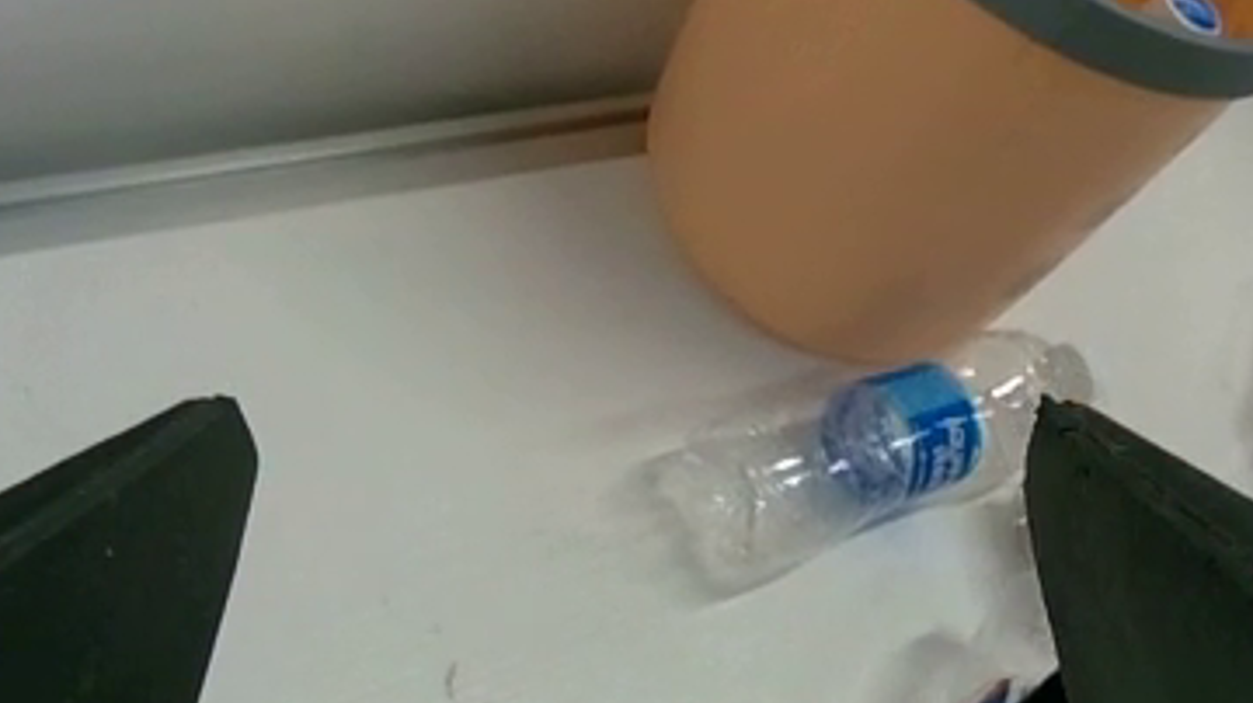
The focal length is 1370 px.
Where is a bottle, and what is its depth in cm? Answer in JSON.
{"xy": [777, 485], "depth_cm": 59.7}
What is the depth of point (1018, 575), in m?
0.619
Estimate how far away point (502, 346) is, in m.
0.588
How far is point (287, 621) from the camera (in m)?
0.483
